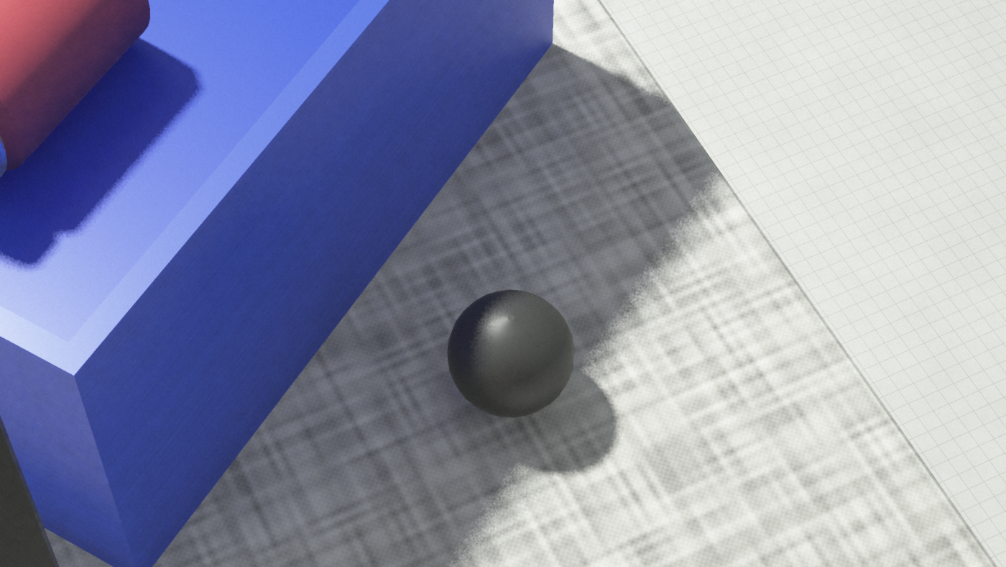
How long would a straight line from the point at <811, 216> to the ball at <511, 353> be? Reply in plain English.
The estimated distance from the ball at <511, 353> to the point at <811, 216> is 87.6 cm.
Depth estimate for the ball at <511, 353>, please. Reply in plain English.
The ball at <511, 353> is at a depth of 63.7 cm.
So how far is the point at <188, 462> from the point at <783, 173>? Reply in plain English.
The vector from the point at <188, 462> to the point at <783, 173> has a length of 93.9 cm.
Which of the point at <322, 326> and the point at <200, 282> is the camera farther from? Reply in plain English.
Checking the point at <322, 326> against the point at <200, 282>, the farther from the camera turns out to be the point at <322, 326>.
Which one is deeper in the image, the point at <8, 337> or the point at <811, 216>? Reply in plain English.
Depth comparison of the point at <811, 216> and the point at <8, 337>: the farther is the point at <811, 216>.
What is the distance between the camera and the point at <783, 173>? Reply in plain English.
The depth of the point at <783, 173> is 150.4 cm.
